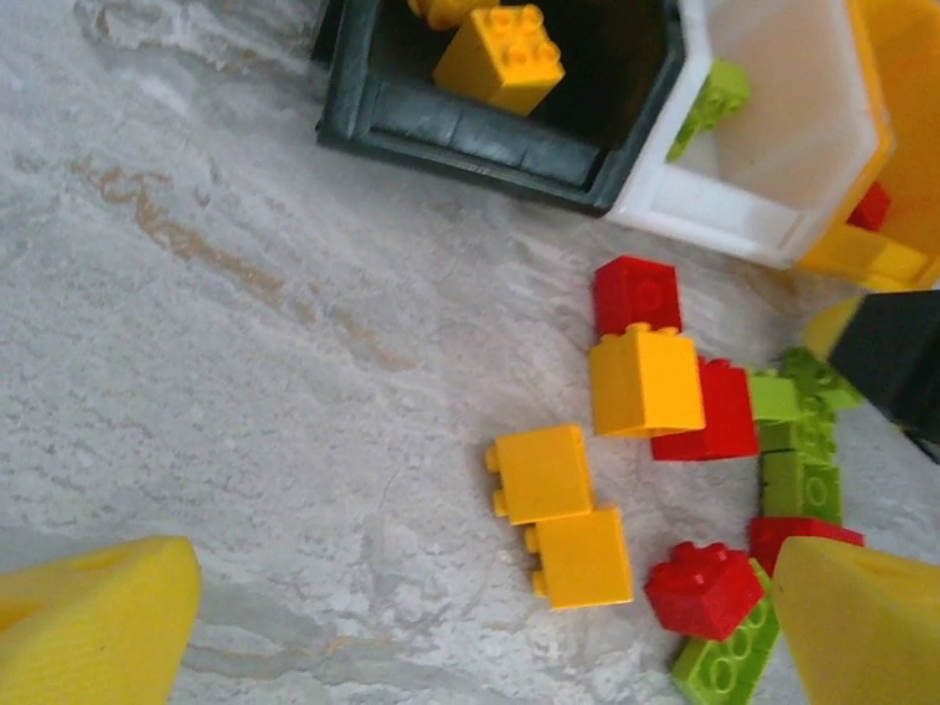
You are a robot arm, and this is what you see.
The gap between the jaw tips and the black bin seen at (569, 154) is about 17.3 centimeters.
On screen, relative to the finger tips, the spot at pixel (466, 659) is lower.
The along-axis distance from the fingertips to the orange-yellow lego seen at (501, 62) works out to 17.4 centimeters.
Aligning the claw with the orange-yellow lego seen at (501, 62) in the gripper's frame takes 0.6 centimeters right and 7.8 centimeters up.
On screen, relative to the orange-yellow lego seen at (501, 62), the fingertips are lower.
